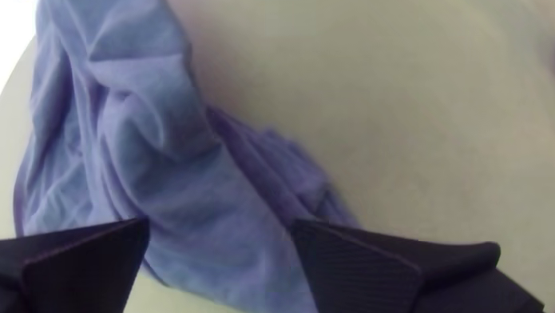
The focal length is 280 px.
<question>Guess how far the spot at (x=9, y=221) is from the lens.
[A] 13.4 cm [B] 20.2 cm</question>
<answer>B</answer>
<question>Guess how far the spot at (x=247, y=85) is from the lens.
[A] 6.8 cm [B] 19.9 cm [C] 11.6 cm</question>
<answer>B</answer>
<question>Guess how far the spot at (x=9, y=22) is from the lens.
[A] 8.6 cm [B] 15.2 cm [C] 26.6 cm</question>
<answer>C</answer>
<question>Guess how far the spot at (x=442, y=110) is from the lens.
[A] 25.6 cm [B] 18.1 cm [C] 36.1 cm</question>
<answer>B</answer>
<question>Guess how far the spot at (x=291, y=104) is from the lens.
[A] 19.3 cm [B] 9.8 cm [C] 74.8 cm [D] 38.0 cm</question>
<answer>A</answer>
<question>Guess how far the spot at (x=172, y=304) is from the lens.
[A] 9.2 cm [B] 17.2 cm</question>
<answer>B</answer>
